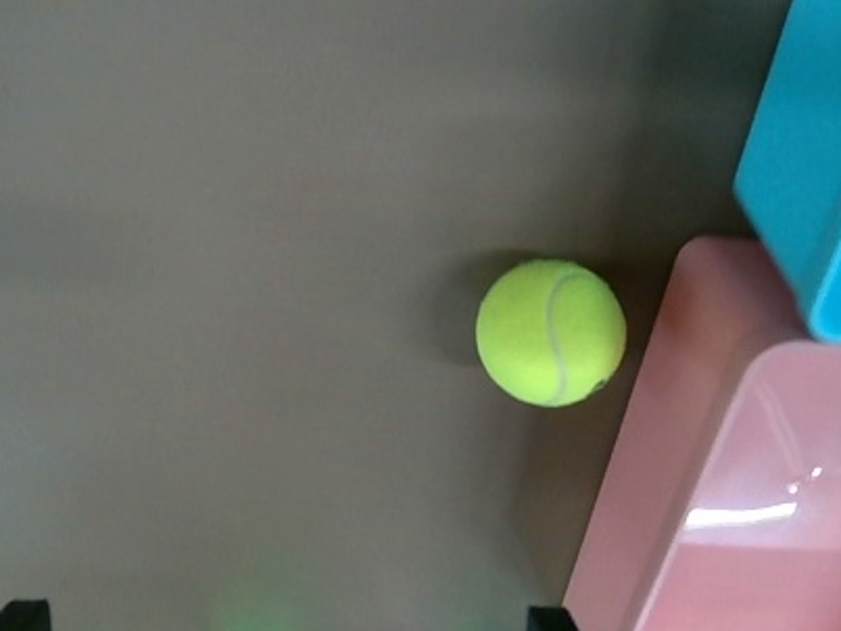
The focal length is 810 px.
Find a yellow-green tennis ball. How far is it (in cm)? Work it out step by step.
Location: (549, 331)
Edge pixels: (498, 280), (603, 385)
Span in the image = sqrt((603 - 498)**2 + (385 - 280)**2) = 148 px
Actual span ~ 6.6 cm
Depth = focal length * actual span / span in the image = 810 * 6.6 / 148 = 36.1 cm
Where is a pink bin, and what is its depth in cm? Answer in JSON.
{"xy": [791, 577], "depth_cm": 51.2}
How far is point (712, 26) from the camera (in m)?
0.321
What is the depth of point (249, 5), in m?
0.316
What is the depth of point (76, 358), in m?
0.415
